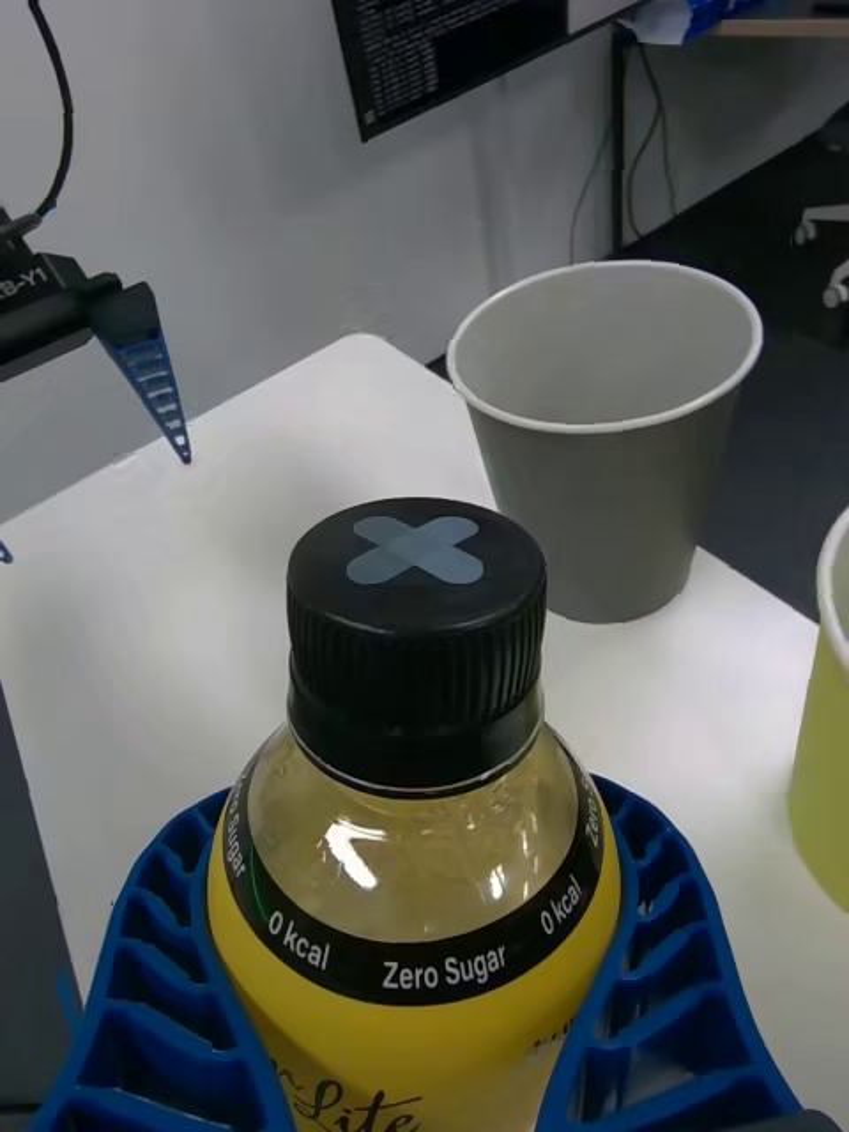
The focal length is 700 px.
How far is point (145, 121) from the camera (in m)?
1.431
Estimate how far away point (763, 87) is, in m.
2.433
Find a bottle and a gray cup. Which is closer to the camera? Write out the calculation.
Bottle: pixel (414, 890), depth ≈ 10.0 cm
Gray cup: pixel (602, 501), depth ≈ 46.3 cm
Comparison: 10.0 < 46.3
Closer: bottle
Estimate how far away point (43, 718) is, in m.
0.649
